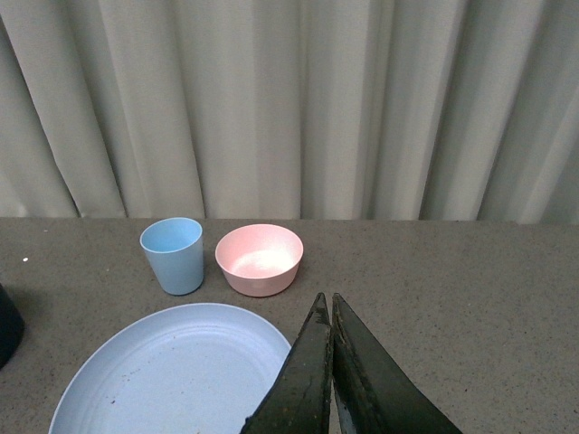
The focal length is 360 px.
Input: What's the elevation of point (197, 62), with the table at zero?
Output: ~262 mm.
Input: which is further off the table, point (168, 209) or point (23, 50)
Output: Point (23, 50).
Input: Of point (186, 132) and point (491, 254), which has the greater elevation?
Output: Point (186, 132).
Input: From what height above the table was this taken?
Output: ~342 mm.
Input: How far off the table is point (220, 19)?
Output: ~316 mm.
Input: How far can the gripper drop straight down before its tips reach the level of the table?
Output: ~269 mm.
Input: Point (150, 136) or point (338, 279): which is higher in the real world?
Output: Point (150, 136).
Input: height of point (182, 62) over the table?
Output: ~262 mm.
